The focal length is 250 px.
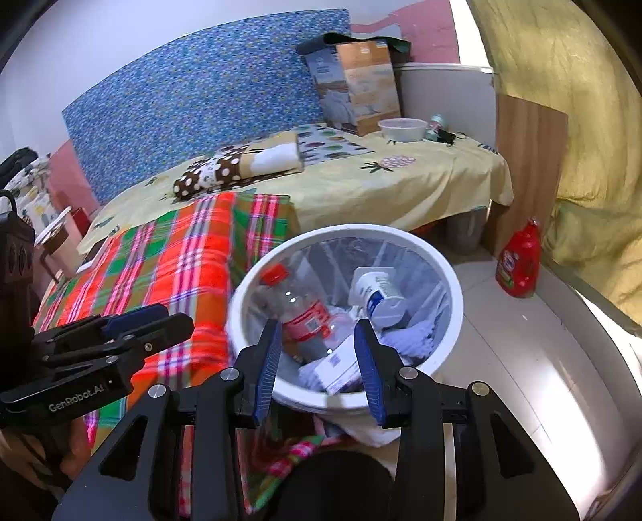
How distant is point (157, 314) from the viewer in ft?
0.474

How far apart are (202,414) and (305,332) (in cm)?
15.7

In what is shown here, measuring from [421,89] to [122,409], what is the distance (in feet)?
3.437

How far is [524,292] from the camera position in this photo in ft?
1.793

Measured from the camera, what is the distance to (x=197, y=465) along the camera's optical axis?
1.62 inches

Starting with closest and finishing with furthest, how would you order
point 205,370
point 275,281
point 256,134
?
point 205,370 < point 275,281 < point 256,134

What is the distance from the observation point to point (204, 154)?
90.5 cm

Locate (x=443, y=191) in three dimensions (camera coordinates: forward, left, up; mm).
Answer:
(484, -290, 186)

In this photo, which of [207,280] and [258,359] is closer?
[258,359]

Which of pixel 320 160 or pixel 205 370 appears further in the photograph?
pixel 320 160

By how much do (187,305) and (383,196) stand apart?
0.415m

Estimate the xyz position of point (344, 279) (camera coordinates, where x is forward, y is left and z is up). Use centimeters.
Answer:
(28.5, -3.4, -0.7)

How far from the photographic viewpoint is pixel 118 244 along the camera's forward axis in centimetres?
32.2

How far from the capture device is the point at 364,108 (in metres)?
0.714

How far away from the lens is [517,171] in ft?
1.530

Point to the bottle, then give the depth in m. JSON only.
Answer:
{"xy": [299, 310], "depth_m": 0.213}

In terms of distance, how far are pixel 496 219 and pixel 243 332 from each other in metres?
0.789

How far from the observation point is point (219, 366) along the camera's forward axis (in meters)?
0.162
